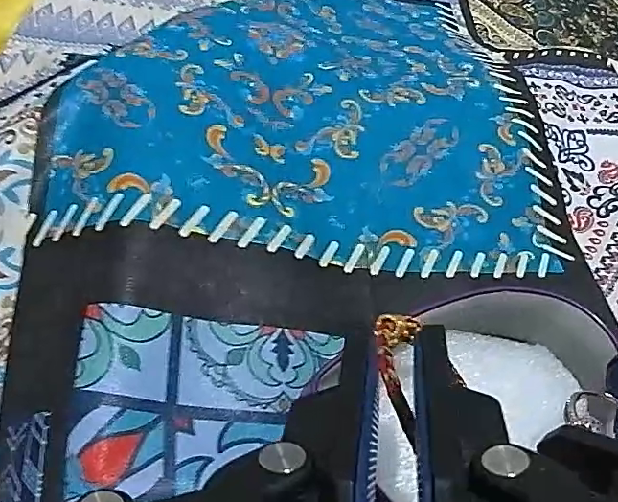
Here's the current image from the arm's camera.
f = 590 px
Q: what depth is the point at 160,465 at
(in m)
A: 0.154 m or so.
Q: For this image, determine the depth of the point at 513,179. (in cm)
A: About 25.1 cm.
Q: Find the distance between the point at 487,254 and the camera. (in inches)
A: That's 9.1 in.
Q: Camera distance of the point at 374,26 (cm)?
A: The depth is 34.6 cm.
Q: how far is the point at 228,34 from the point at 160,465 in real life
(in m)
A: About 0.193 m apart.
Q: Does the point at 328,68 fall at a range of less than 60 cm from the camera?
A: Yes.
